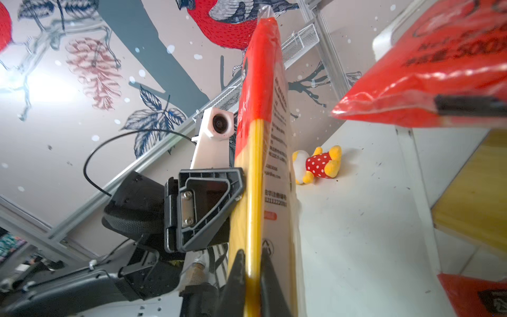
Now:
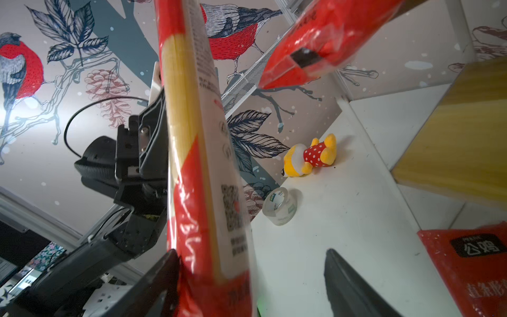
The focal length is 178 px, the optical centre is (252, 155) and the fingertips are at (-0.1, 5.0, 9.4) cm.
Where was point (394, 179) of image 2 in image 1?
[433, 222]
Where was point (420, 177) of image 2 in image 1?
[468, 229]
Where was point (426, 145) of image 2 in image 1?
[471, 189]
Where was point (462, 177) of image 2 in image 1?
out of view
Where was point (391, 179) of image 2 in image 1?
[430, 221]
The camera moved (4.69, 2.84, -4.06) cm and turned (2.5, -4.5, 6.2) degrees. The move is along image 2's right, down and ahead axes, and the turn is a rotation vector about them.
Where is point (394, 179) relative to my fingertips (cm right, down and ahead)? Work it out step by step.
In image 1: (433, 222)
Lens distortion: small
Corrected for the turn = (433, 222) rotated by (-2.5, 4.5, -6.2) degrees = (475, 215)
Shift in x = 475 − 394 = 81 px
Pixels from centre = 475 − 252 = 223 px
Depth = (focal length × move right − pixels from centre × move ahead) ÷ shift = (178 × 4.69 − 223 × (-4.06)) ÷ 81 = (834.82 − (-905.38)) ÷ 81 = 1740.2 ÷ 81 = 21.5 cm
Right of the camera ≈ 17.1 cm
Down from the camera ≈ 2.7 cm
Offset = (right, down, depth) − fingertips = (17.1, 2.7, 21.5) − (-0.1, 5.0, 9.4) = (17.2, -2.3, 12.1) cm
If I closed now, would that point be between the fingertips? no
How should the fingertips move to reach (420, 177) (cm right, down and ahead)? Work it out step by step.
In image 1: (468, 229)
Lens distortion: small
Corrected for the turn = (468, 229) rotated by (-2.5, 4.5, -6.2) degrees = (519, 219)
Shift in x = 519 − 420 = 99 px
Pixels from centre = 519 − 252 = 267 px
Depth = (focal length × move right − pixels from centre × move ahead) ÷ shift = (178 × 4.69 − 267 × (-4.06)) ÷ 99 = (834.82 − (-1084.02)) ÷ 99 = 1918.84 ÷ 99 = 19.4 cm
Right of the camera ≈ 18.4 cm
Down from the camera ≈ 2.2 cm
Offset = (right, down, depth) − fingertips = (18.4, 2.2, 19.4) − (-0.1, 5.0, 9.4) = (18.5, -2.8, 10.0) cm
If I closed now, would that point be between the fingertips? no
